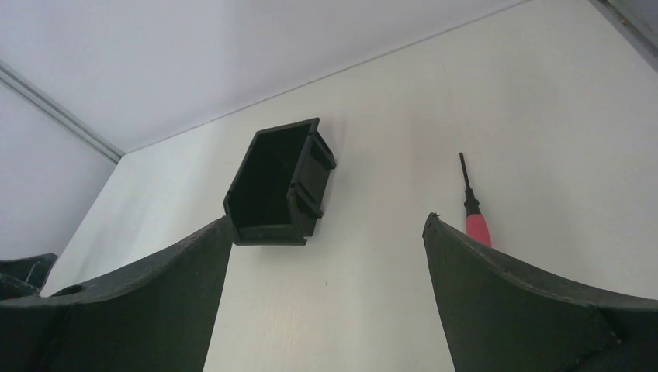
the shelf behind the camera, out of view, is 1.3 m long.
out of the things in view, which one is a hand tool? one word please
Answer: screwdriver
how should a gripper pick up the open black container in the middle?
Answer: pinch one of its side walls from above and lift it gently so it stays level.
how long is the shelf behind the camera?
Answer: the shelf behind the camera is 1.3 m long.
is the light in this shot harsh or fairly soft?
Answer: the light is fairly soft and even, with only faint shadows on the pale surface.
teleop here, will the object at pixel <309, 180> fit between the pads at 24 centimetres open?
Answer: Yes
